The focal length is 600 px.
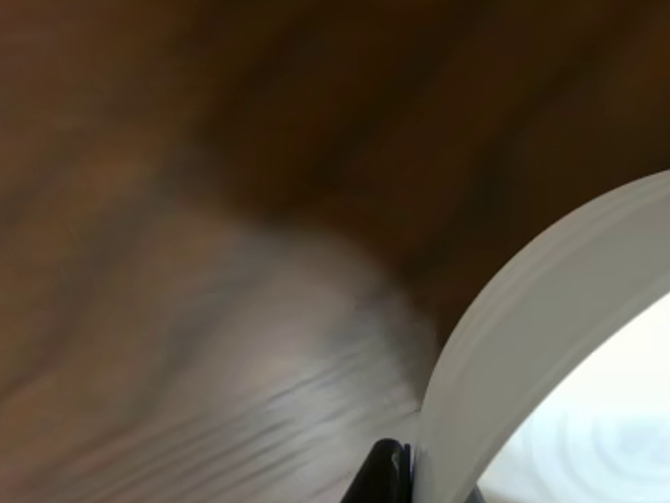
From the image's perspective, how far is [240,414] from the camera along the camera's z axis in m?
0.128

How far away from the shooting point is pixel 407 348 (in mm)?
119

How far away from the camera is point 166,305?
121 mm

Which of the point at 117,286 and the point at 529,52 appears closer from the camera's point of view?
the point at 529,52

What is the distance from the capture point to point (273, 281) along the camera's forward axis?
0.117 metres

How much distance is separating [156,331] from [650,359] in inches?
3.77

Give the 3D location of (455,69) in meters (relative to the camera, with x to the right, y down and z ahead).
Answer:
(0.021, -0.031, 0.101)

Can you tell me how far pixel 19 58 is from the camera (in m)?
0.108

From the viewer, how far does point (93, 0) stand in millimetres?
104

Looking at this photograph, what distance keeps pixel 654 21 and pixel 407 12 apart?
41 millimetres

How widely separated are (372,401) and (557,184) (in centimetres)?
5.7

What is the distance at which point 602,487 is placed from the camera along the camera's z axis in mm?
118

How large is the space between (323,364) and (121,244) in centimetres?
4.5

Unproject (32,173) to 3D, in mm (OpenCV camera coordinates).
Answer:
(-53, -14, 115)

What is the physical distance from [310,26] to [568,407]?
0.275ft

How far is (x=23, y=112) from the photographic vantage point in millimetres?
111

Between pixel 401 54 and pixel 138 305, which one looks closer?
pixel 401 54

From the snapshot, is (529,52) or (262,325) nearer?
(529,52)

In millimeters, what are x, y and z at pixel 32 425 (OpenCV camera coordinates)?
(-63, 37, 133)

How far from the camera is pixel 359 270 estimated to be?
0.376ft
